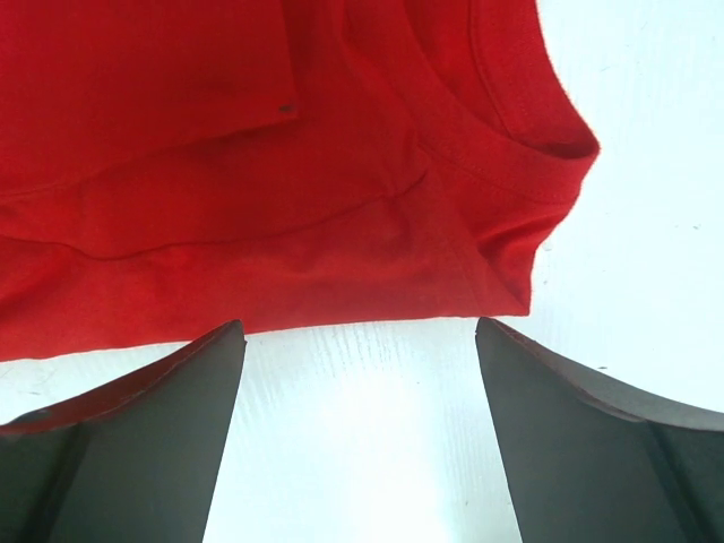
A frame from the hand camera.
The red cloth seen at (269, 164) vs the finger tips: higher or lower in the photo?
Higher.

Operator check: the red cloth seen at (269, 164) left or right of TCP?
Left.

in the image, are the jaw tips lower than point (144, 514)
No.

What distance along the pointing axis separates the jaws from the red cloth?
59 mm.

